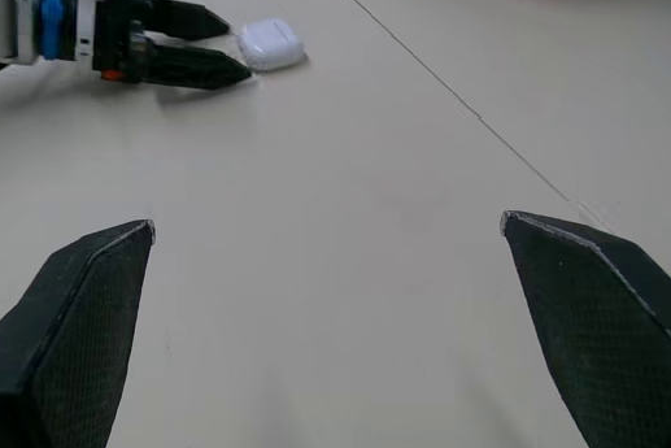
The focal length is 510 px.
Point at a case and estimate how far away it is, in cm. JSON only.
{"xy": [271, 43], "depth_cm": 39.1}
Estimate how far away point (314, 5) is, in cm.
46.1
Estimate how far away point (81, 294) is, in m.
0.069
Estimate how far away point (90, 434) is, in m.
0.071
